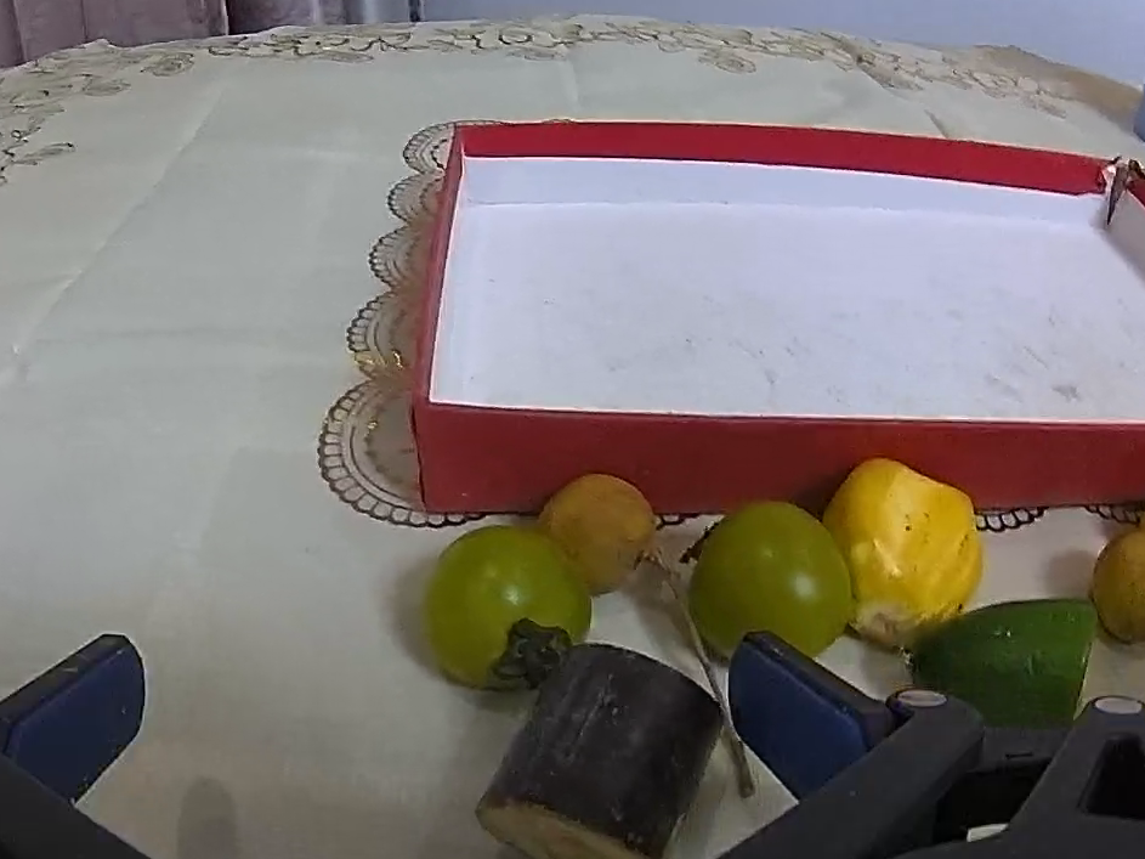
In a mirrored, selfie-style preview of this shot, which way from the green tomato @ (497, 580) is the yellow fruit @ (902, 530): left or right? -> Left.
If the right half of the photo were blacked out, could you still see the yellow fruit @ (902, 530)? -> No.
